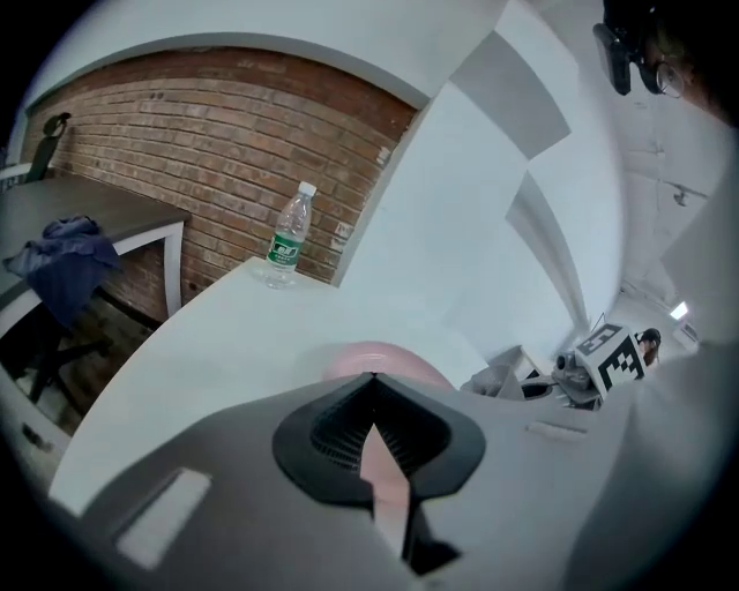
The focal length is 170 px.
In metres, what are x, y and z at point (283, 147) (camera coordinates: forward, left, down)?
(0.454, 0.301, -0.491)

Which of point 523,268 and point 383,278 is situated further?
point 523,268

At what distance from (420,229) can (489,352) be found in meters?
1.258

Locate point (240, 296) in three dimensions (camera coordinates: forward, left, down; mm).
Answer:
(282, 246, 9)

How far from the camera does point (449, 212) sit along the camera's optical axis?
1.562 feet

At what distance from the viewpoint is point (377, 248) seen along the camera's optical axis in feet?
1.598

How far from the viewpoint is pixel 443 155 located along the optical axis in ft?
1.298

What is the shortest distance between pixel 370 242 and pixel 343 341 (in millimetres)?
281

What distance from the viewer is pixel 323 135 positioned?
18.25 inches

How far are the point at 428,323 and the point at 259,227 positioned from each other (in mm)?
721

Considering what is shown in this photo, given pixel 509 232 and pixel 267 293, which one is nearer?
pixel 267 293

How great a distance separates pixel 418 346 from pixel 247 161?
817 millimetres

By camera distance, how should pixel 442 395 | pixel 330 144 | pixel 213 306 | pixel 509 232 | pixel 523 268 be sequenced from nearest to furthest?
pixel 442 395
pixel 213 306
pixel 330 144
pixel 509 232
pixel 523 268

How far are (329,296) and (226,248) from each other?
50.4cm

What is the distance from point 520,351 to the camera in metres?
1.323

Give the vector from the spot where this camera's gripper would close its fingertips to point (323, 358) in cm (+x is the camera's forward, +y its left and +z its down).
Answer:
(15.5, 8.5, 5.5)

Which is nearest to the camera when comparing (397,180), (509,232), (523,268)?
(397,180)

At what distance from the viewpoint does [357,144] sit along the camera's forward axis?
499mm

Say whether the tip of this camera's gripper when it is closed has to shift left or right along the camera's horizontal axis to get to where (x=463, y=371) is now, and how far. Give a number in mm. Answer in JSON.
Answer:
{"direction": "right", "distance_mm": 246}

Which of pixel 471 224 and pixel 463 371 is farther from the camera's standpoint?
pixel 471 224

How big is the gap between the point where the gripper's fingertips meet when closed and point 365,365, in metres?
0.184

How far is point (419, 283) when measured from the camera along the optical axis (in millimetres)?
564

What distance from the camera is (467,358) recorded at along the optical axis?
50.8 centimetres

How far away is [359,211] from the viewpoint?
608mm

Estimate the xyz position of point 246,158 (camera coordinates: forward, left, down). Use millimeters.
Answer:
(440, 437, -463)

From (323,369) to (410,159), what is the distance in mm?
522

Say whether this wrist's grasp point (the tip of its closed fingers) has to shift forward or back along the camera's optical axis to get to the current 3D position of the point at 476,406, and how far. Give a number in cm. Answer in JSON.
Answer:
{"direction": "back", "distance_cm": 5.1}
